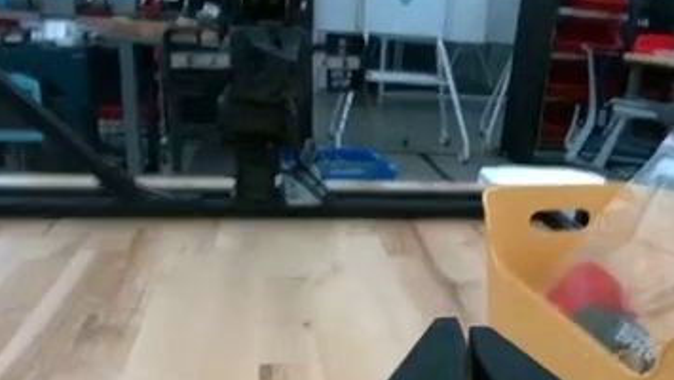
(1) Is the point at <545, 21> nearer to the camera than the point at <293, 61>, or the other way round?
Solution: the point at <293, 61>
(2) distance from camera to the point at <612, 132> (m)? Roughly is fine.
Solution: 3.4 meters
(3) How far does the camera sit from the point at <418, 35> (m)? Roughly is fine.
Solution: 4.9 meters
(4) I want to know how far the point at <532, 301> is from the camera. Answer in m. Roughly is fine.
Solution: 0.4 meters
(5) distance camera the point at <388, 168>
Answer in m. Roughly is fine.
Solution: 2.3 meters
(6) Could you estimate how far the point at <14, 99> is from the camera (m)? Roughly is fine.
Solution: 0.7 meters
(7) Can you measure the point at <612, 132> to the point at <388, 168> (m)? Roughly is fine.
Solution: 1.8 meters
